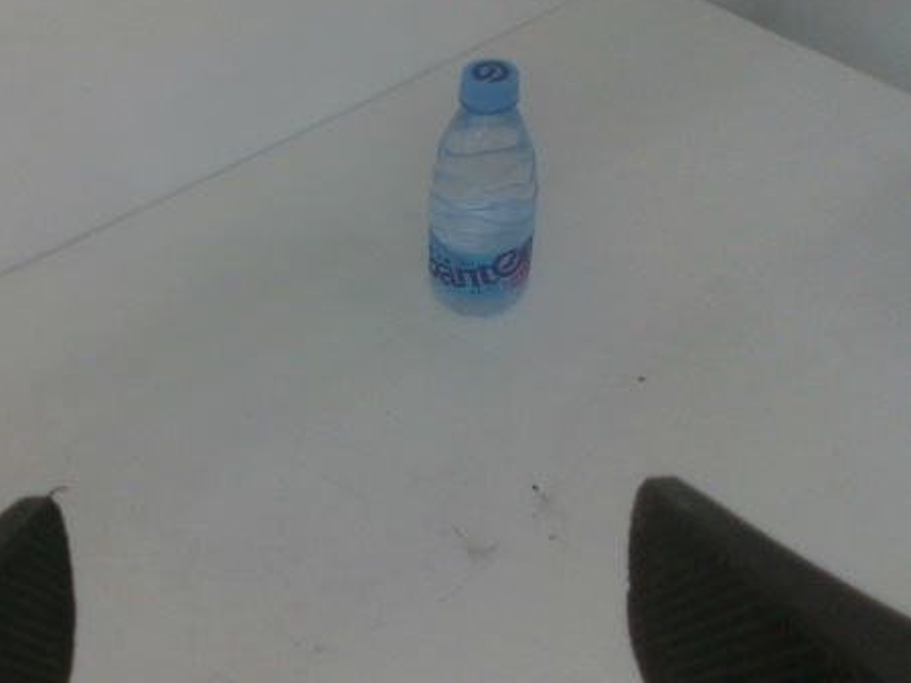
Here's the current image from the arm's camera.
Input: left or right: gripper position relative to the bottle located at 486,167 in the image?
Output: left
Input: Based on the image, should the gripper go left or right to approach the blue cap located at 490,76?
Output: right
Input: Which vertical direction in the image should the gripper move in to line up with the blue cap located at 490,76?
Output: up
